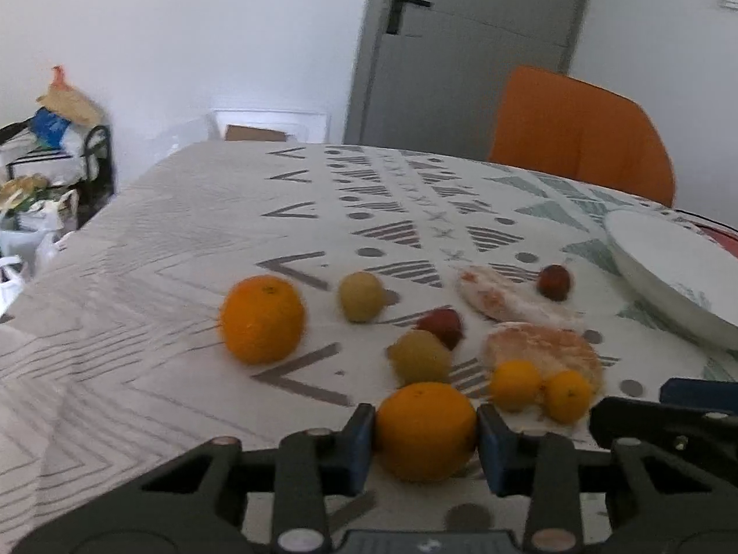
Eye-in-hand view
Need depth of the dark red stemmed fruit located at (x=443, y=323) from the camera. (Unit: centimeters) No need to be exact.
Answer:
22 centimeters.
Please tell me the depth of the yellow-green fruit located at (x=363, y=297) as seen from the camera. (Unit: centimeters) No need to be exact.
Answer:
22 centimeters.
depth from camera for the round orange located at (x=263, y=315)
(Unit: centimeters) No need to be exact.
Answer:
18 centimeters.
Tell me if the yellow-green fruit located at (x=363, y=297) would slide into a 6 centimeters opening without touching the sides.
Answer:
Yes.
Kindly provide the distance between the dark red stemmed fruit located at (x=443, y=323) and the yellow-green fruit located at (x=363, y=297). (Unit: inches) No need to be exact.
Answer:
2 inches.
